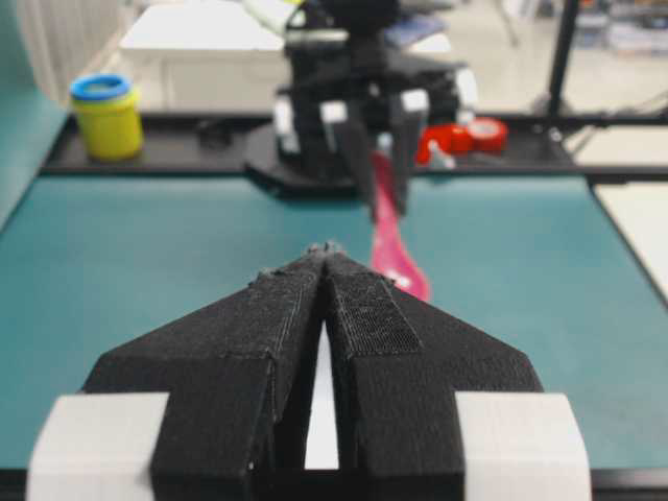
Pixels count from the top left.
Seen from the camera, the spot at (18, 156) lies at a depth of 71.5 cm.
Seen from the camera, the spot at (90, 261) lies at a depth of 61.7 cm.
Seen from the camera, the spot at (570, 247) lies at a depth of 63.4 cm.
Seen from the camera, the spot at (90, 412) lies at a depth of 5.9 cm.
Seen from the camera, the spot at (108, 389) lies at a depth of 6.1 cm.
